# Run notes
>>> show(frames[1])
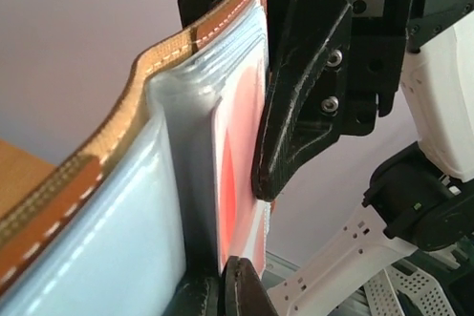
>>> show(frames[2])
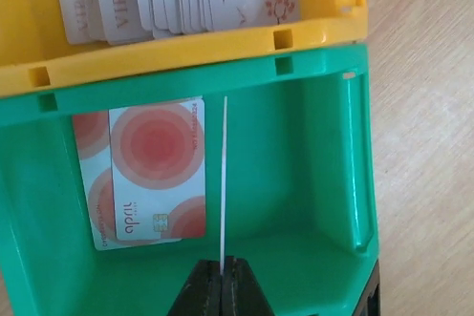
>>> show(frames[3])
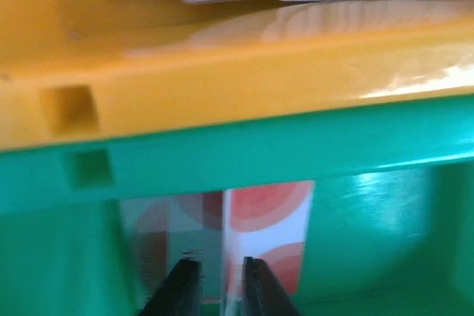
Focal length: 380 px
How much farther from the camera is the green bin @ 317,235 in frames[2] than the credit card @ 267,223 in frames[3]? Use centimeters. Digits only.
7.8
